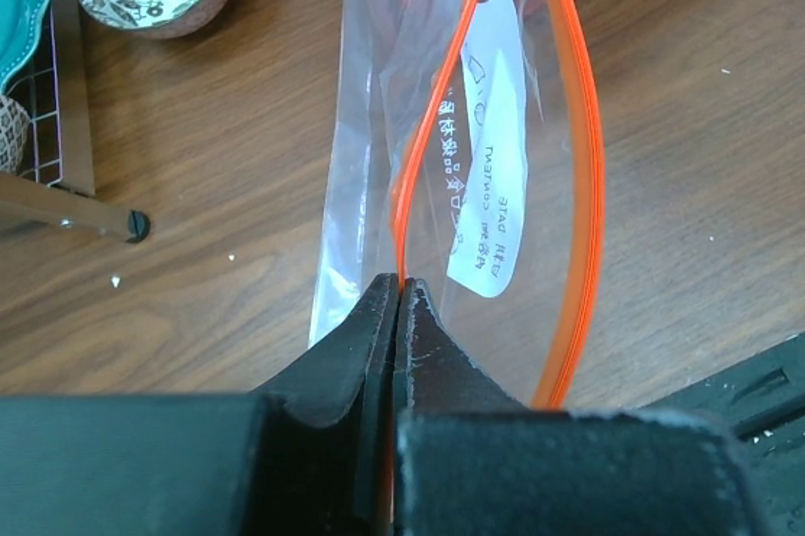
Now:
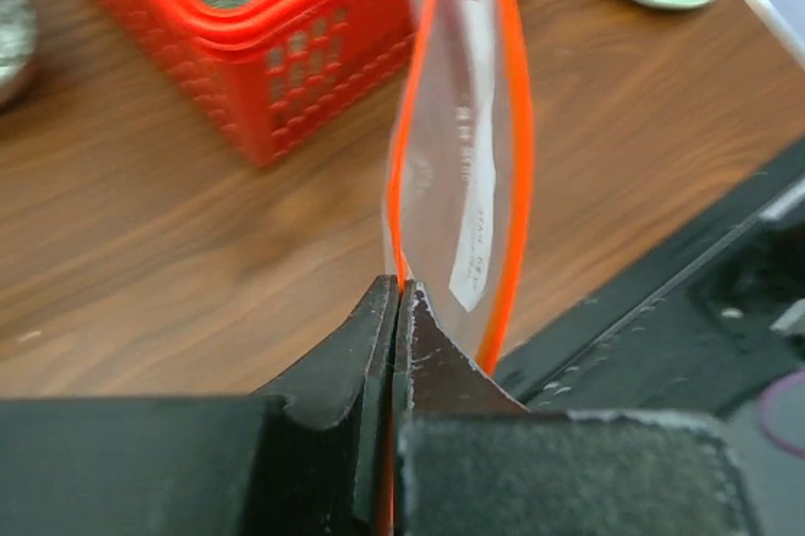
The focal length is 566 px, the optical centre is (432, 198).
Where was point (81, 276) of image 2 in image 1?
[275, 202]
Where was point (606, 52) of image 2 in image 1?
out of view
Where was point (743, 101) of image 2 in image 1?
out of view
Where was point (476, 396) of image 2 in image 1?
on the gripper
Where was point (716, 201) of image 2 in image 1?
out of view
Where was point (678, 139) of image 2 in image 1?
out of view
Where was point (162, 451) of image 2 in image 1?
on the gripper
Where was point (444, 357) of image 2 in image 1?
on the gripper
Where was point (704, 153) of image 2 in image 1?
out of view
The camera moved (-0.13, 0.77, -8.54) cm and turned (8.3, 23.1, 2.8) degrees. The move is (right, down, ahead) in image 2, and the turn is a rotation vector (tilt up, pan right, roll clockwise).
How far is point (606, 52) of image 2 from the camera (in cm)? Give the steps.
Match in image 1: out of view, so can't triangulate
Depth ≈ 58.2 cm
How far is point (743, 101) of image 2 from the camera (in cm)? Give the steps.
Match in image 1: out of view, so can't triangulate
Depth ≈ 60.4 cm
